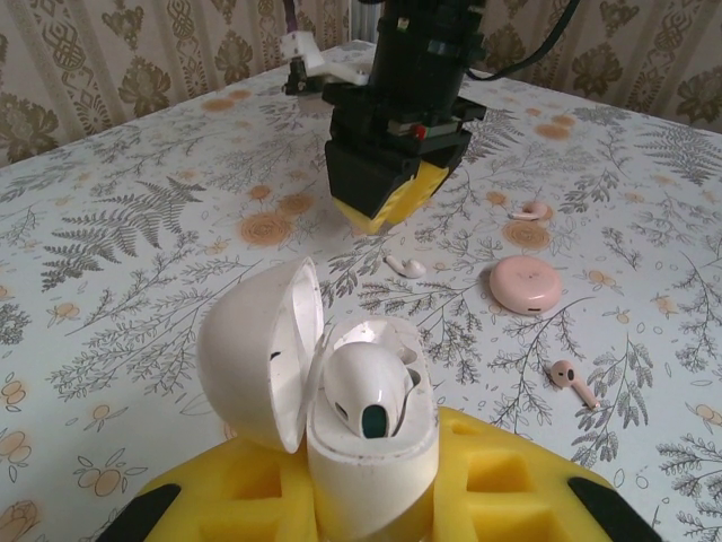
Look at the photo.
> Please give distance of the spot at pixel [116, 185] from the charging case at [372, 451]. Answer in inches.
17in
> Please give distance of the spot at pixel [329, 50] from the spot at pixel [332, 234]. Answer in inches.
19in
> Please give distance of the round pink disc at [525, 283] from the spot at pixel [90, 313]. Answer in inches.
12in
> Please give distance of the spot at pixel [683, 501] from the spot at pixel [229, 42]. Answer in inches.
26in
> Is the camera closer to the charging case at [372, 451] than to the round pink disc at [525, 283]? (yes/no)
yes
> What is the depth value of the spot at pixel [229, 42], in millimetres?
593mm
